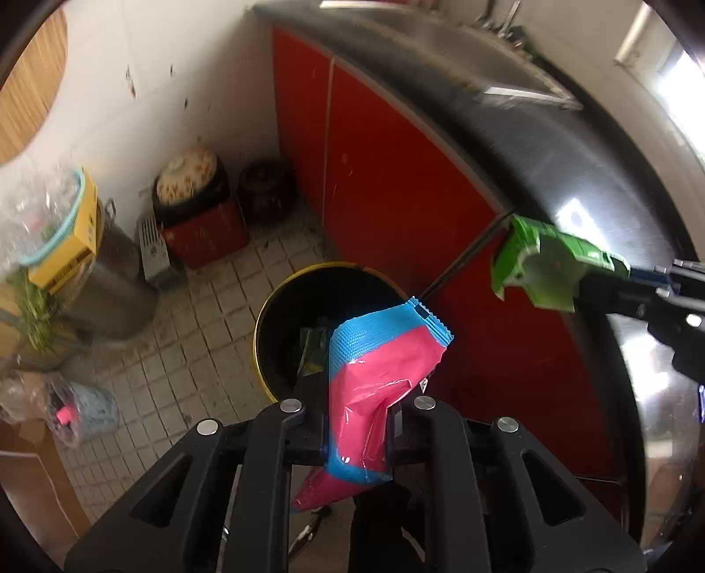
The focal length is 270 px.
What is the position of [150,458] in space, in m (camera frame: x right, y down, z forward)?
(-0.736, 0.624, 0.621)

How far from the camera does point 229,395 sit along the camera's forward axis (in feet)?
2.501

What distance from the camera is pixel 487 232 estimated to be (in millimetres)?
266

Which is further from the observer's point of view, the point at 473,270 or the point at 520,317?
the point at 473,270

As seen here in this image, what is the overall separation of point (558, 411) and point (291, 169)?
1.024 m

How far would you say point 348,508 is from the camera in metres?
0.650

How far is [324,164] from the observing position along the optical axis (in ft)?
1.997

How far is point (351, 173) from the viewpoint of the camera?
1.664ft

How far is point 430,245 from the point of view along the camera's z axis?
38.7cm

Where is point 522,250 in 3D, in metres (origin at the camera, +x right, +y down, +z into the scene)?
(0.060, -0.013, 0.082)

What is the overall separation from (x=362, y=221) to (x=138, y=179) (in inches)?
31.35

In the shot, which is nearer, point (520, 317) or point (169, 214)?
point (520, 317)

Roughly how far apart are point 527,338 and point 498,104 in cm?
26.8

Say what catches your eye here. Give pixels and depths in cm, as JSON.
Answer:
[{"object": "green shell", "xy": [547, 269], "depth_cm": 9.0}]

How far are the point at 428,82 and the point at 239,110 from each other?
2.498 feet

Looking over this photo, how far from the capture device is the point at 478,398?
43.4cm

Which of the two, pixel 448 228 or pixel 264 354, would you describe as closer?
pixel 448 228

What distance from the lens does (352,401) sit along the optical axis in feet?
0.254
